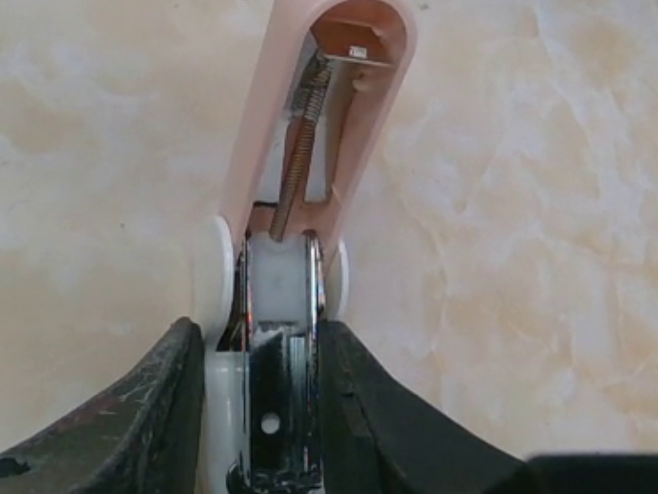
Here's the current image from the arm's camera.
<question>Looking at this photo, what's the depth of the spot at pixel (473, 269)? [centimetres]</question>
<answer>Roughly 19.3cm from the viewpoint.</answer>
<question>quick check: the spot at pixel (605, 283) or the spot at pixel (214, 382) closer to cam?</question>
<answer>The nearer one is the spot at pixel (214, 382).</answer>
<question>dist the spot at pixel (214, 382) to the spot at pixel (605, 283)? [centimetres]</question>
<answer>Close to 12.9cm.</answer>
